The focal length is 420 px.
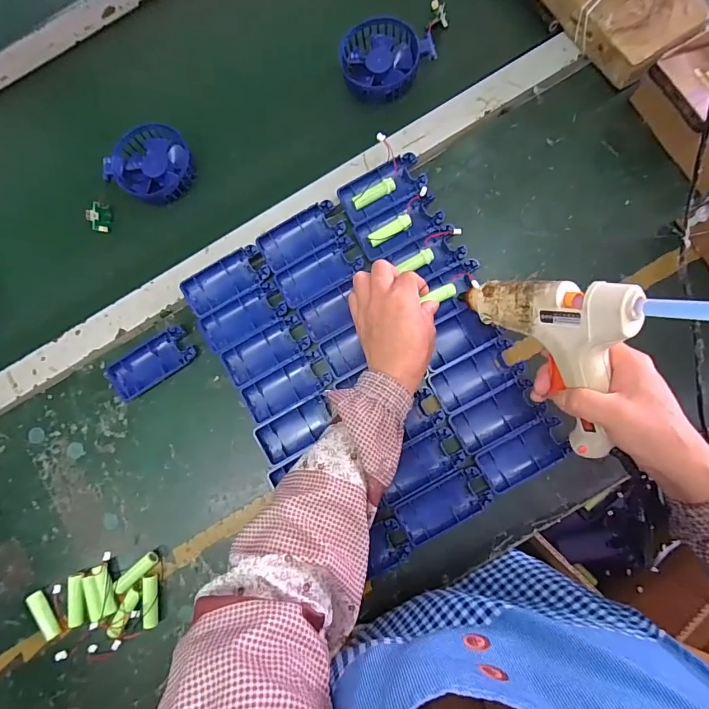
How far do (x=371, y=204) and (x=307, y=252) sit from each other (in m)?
0.087

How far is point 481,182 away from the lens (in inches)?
18.18

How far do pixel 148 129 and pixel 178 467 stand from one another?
1.281 ft

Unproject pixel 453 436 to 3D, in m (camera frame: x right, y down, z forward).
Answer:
(0.101, 0.084, 0.426)

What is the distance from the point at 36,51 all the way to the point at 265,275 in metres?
0.443

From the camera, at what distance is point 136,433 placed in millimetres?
462

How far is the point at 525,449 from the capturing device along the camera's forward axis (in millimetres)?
423

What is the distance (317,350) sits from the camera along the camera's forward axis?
17.53 inches

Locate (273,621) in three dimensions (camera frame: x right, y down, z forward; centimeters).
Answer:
(-5.1, 16.9, 26.2)

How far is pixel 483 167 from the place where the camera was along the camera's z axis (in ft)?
1.519

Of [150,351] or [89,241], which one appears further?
[89,241]

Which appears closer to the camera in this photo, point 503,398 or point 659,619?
point 503,398

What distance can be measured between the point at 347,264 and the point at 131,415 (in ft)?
0.958

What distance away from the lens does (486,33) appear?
564 millimetres

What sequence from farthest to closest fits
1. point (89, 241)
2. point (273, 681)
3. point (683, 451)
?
point (89, 241) > point (683, 451) > point (273, 681)

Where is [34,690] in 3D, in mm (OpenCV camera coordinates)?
(-332, 349, 431)

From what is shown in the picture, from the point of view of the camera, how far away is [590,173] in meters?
0.455

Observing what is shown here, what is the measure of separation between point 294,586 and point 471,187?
1.391 ft

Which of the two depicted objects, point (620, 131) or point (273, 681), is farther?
point (620, 131)

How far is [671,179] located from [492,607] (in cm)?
46.0

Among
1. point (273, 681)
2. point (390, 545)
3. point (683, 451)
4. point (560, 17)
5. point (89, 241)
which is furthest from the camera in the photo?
point (89, 241)

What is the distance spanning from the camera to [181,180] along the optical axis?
48.0 centimetres

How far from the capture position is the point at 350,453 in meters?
0.339
